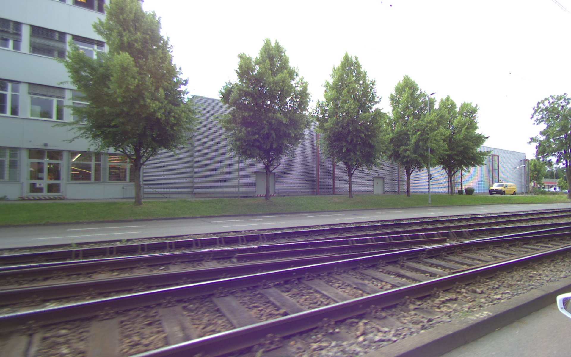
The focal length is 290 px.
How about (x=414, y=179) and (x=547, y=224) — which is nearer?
(x=547, y=224)

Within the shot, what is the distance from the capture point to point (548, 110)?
42.2m

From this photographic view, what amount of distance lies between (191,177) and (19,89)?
529 inches

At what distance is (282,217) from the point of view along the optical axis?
597 inches

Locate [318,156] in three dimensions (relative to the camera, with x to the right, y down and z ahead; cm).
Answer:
(372, -276, 3489)

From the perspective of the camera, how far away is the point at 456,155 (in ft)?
117

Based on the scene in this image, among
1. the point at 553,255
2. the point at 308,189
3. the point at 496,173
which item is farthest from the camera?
the point at 496,173

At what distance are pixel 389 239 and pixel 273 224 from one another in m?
5.10

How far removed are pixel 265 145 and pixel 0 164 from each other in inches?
727

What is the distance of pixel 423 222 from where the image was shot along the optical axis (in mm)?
11836

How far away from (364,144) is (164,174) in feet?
59.8

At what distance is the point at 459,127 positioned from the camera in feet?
116

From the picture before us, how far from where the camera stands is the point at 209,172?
27.9 meters

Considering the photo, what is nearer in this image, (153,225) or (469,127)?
(153,225)

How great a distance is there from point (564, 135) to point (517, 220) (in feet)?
125

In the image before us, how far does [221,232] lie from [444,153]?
36464 mm

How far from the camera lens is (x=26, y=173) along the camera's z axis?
2111 centimetres

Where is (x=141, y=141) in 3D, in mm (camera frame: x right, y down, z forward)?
(-8738, -2243, 17499)

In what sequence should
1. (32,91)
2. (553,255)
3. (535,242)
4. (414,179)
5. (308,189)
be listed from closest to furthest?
(553,255) < (535,242) < (32,91) < (308,189) < (414,179)

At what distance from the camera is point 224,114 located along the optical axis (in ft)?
76.8

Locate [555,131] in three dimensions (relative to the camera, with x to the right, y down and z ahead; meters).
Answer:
(34.94, -6.21, 38.28)

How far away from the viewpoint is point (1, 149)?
20.4m
